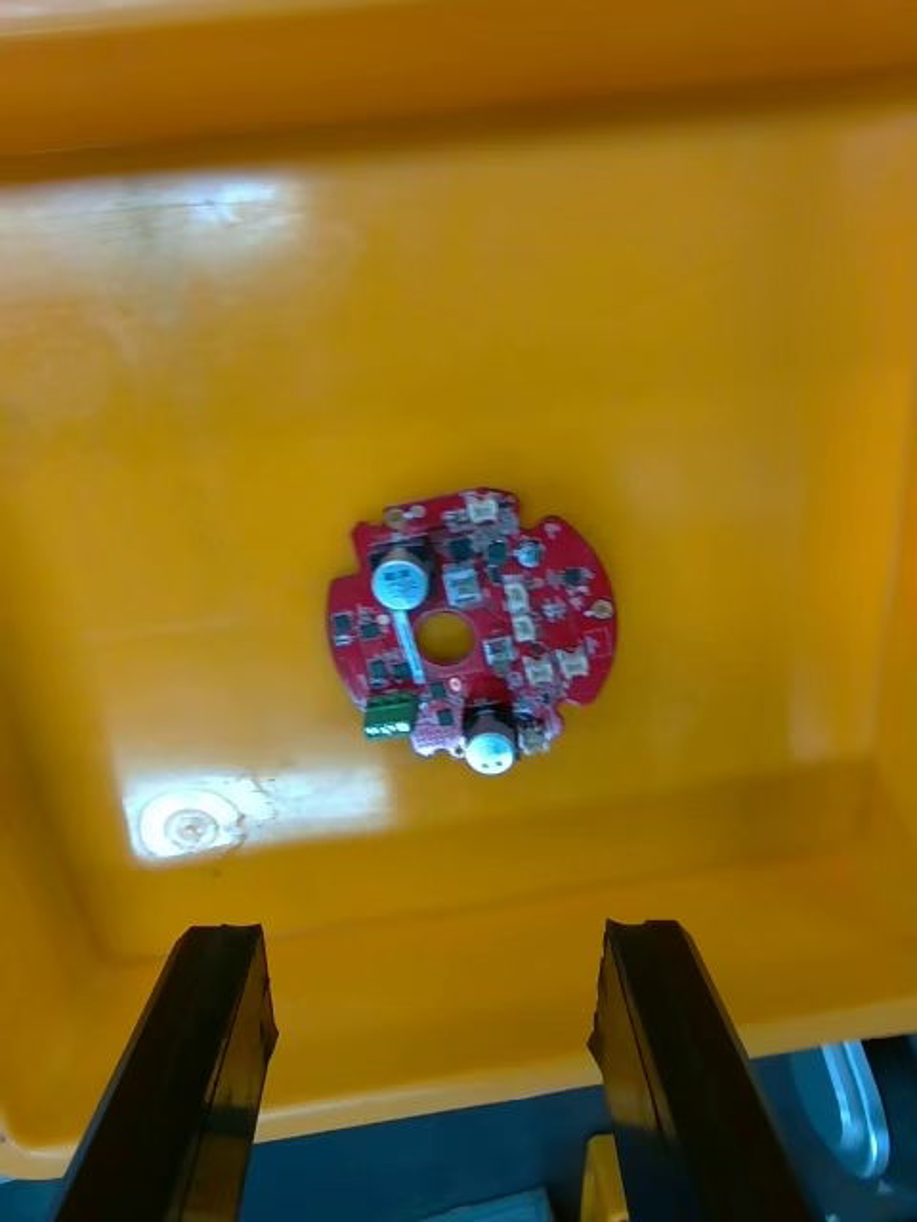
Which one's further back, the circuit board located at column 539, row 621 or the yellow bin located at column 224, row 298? That would be the circuit board.
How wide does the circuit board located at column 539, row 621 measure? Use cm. roughly 9.1 cm
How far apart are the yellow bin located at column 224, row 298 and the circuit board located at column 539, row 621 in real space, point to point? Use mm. I'd say 129 mm.
